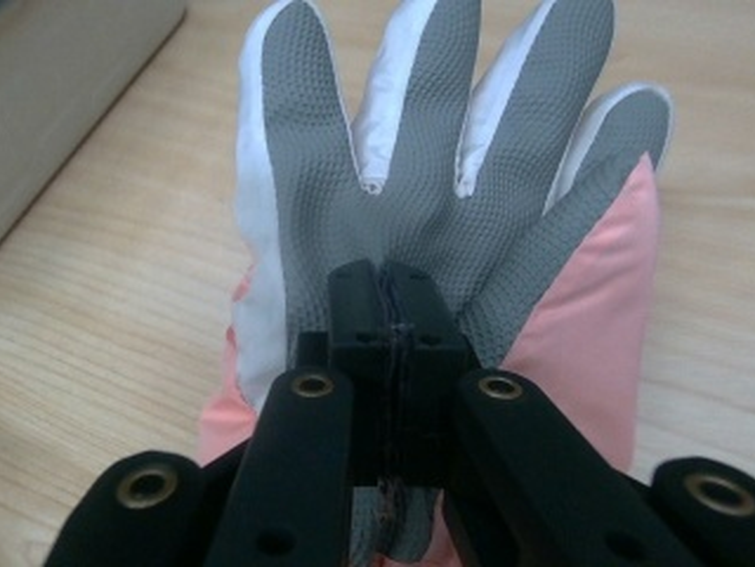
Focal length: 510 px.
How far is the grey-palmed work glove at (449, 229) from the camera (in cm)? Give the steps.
Actual size: about 10.0 cm
Edges: (241, 225), (656, 234)
Apparent size = sqrt((656 - 241)^2 + (234 - 225)^2) = 415 px
Depth = focal length * actual size / apparent size = 510 * 10.0 / 415 = 12.3 cm
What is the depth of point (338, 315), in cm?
8.7
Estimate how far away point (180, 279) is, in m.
0.21
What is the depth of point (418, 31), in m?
0.14
